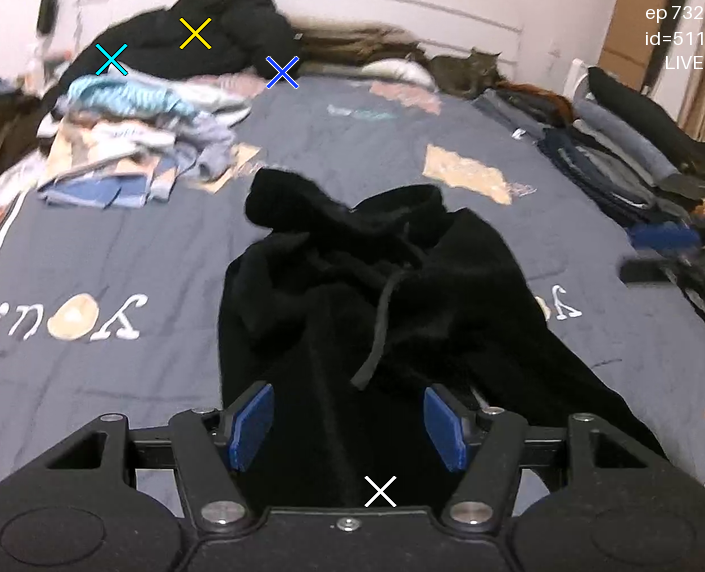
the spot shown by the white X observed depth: 305mm
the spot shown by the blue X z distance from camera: 1133mm
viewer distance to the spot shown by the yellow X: 1052mm
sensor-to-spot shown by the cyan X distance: 1005mm
